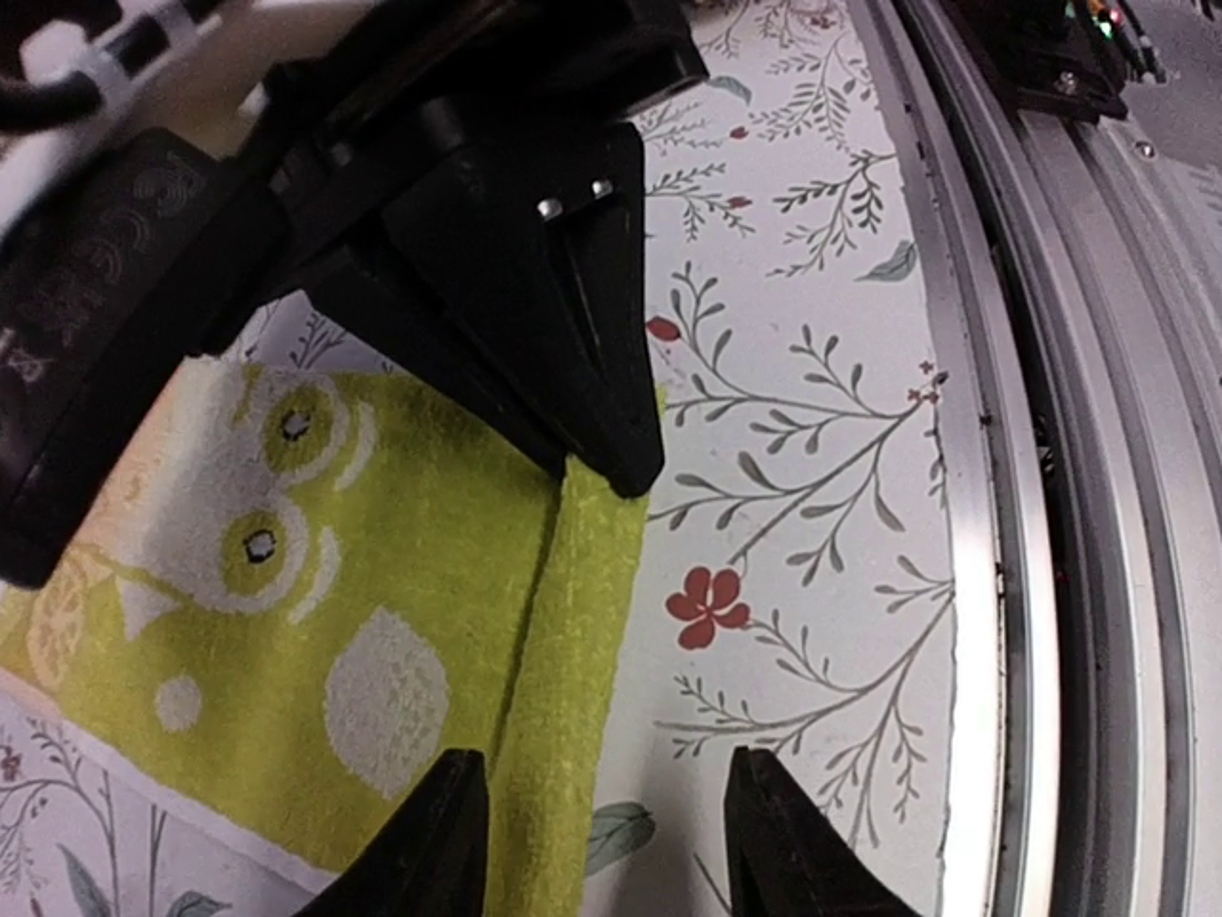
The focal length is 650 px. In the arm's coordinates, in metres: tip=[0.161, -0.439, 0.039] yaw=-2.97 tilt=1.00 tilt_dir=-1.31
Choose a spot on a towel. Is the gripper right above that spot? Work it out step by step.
Towel: pixel (319, 587)
Where the gripper would land: (630, 785)
Error right in the image ~ -0.074 m
Error up in the image ~ 0.042 m
Image right, in the arm's axes = (cos(yaw), sin(yaw)) = (cos(-2.97), sin(-2.97)) = (-0.985, -0.171)
Image up, in the arm's axes = (-sin(yaw), cos(yaw)) = (0.171, -0.985)
Move = error right * image right + error up * image up = -0.074 * (-0.985, -0.171) + 0.042 * (0.171, -0.985) = (0.080, -0.029) m
New position = tip + move = (0.161, -0.439) + (0.080, -0.029) = (0.241, -0.468) m
Distance to move = sqrt(0.080**2 + (-0.029)**2) = 0.085 m
Lined up (within 0.02 m)? 0.085 >= 0.02, so no
